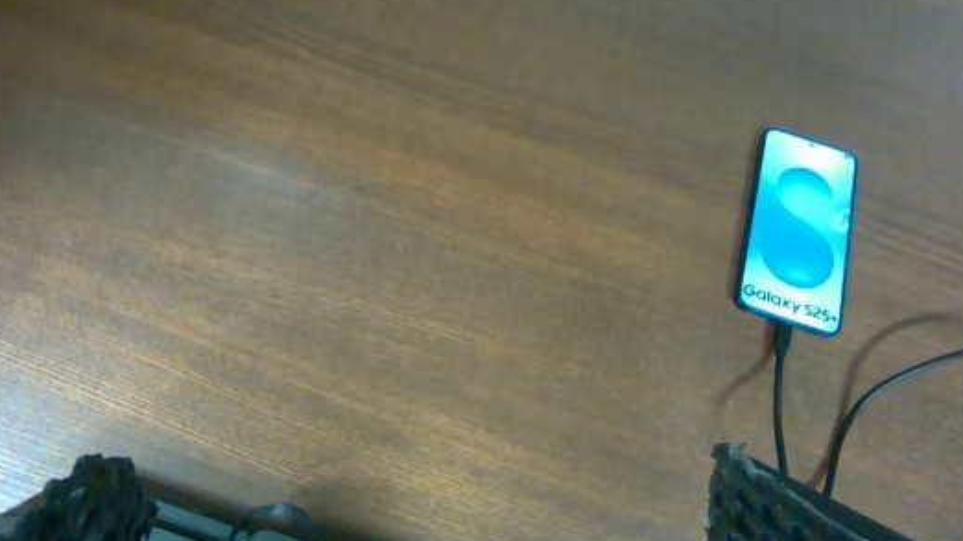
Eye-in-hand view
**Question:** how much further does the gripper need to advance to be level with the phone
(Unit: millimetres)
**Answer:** 320

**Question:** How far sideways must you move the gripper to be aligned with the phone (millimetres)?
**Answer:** 262 right

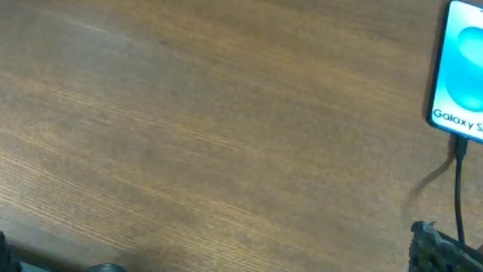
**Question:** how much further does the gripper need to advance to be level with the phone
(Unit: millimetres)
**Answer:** 317

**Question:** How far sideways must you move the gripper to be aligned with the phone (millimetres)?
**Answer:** 261 right

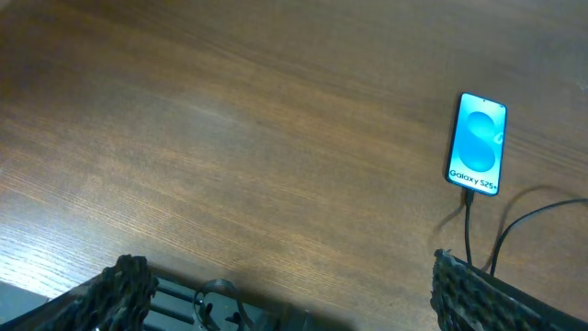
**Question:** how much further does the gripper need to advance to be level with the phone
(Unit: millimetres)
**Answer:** 317

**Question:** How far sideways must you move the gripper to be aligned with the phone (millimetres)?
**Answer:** 261 right

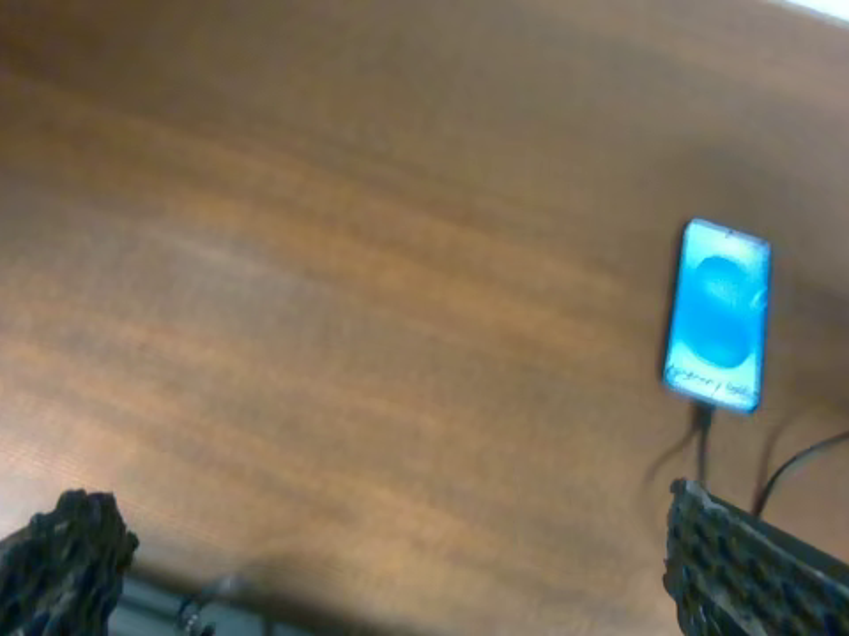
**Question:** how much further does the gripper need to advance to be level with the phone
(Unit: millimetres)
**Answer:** 329

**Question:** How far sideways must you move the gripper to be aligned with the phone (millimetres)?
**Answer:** 248 right

